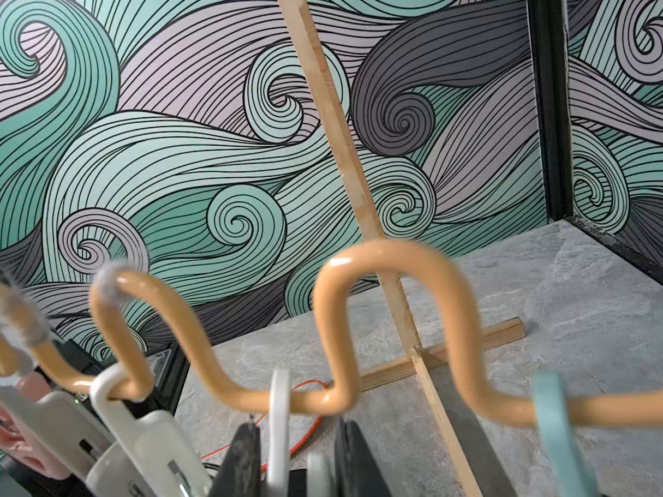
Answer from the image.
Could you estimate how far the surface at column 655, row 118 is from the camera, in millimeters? 479 millimeters
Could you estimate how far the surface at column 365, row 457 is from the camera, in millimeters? 79 millimeters
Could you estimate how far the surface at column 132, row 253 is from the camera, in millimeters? 671 millimeters
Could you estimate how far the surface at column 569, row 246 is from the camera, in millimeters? 609 millimeters
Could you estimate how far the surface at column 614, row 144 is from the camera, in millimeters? 545 millimeters
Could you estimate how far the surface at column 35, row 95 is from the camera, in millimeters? 546 millimeters
